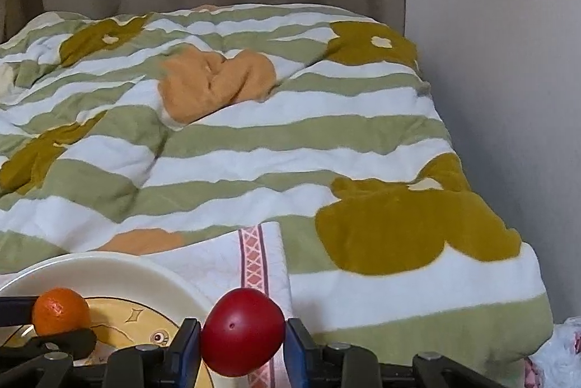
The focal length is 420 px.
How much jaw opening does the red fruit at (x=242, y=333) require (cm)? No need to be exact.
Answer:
3
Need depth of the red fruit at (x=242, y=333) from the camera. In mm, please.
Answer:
134
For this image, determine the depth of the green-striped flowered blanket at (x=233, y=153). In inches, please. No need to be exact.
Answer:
25
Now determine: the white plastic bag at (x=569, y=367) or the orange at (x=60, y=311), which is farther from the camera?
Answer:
white plastic bag
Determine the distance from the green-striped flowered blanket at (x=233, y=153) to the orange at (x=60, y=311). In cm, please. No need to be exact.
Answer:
46
